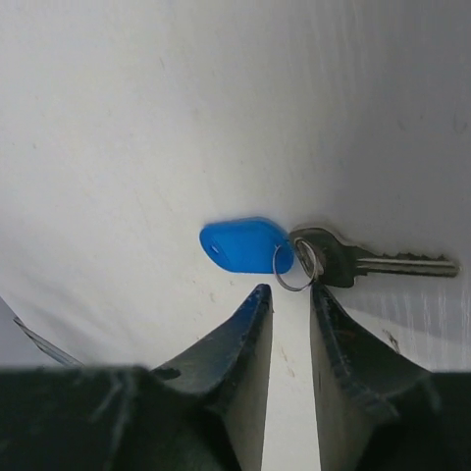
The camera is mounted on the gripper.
Would the gripper have to move left or right to meet the blue tag seen at (240, 242)?
[1] right
[2] left
[2]
In gripper-forward terms, how far away is the blue tag seen at (240, 242) from the tips, in centimetres?
1.7 centimeters.
Side offset from my fingertips to the key seen at (344, 260), in centimetres?
Right: 1.7 centimeters.
